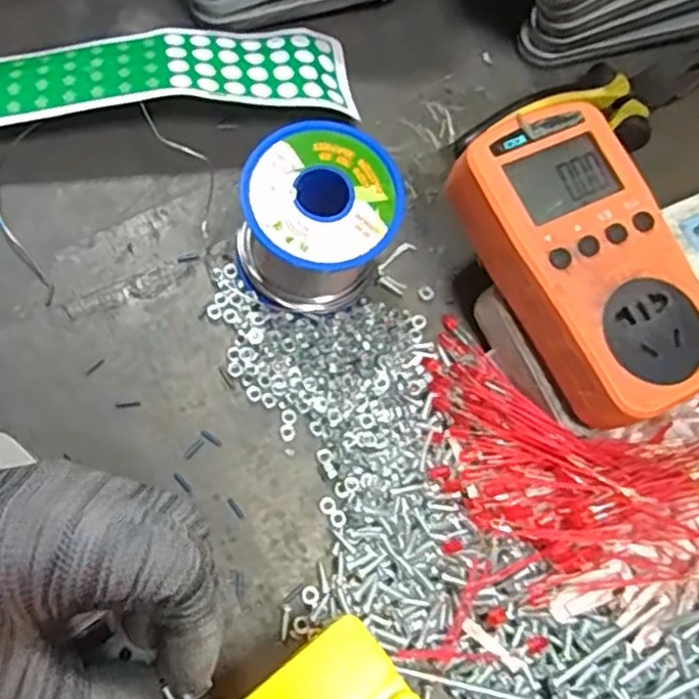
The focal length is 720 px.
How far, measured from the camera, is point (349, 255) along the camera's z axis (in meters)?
0.29

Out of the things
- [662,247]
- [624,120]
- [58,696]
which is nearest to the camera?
[58,696]

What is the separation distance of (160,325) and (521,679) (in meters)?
0.22

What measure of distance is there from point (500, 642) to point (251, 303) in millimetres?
183

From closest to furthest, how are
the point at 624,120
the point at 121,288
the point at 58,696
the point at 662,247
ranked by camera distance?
the point at 58,696
the point at 662,247
the point at 121,288
the point at 624,120

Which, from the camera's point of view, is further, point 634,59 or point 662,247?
point 634,59

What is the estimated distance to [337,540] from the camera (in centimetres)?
31.1

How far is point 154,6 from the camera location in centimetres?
38.1

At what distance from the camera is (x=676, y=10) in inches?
15.64

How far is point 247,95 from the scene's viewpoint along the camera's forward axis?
0.35 metres

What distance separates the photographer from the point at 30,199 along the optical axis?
33.9 cm

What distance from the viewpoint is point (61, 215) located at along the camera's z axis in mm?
338

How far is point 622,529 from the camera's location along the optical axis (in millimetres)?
309

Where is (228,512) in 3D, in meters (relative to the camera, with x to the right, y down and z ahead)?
(-0.053, 0.070, 0.310)

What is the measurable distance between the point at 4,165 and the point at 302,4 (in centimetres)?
17.5

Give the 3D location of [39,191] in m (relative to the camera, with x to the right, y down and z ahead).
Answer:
(-0.151, -0.077, 0.340)

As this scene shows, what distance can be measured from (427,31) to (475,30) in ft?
0.09

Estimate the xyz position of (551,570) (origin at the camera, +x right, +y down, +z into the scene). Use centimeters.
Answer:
(8.5, 9.4, 31.6)

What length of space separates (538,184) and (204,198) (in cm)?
15.7

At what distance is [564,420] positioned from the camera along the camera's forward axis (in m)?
0.31

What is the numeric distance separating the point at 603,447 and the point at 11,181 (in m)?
0.30

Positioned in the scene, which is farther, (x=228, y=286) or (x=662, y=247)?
(x=228, y=286)

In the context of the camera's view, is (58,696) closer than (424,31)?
Yes
